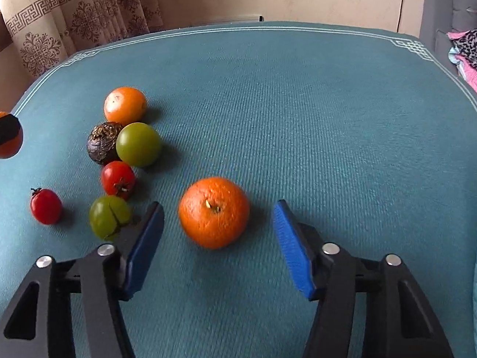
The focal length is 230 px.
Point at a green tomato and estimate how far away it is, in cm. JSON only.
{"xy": [138, 142], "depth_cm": 15.2}
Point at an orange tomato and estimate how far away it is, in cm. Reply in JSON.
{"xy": [125, 104], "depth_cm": 18.4}
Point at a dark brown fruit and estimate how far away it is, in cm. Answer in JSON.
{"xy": [101, 145], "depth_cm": 16.7}
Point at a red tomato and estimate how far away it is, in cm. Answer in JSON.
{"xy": [117, 177], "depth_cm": 14.3}
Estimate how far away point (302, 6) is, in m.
1.03
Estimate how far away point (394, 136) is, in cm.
15.1
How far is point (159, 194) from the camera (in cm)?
15.3
